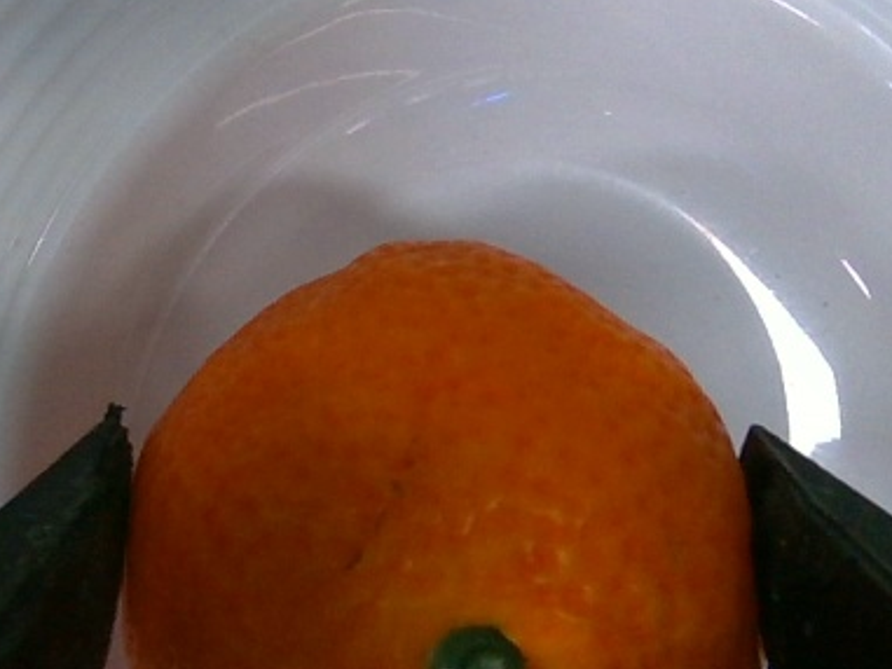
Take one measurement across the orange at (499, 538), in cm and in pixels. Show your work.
Actual span ≈ 5.9 cm
Opposite edges: (132, 538), (748, 538)
Span in the image = 748 − 132 = 616 px
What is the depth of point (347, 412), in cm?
8.4
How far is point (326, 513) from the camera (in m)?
0.080
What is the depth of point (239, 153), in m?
0.130
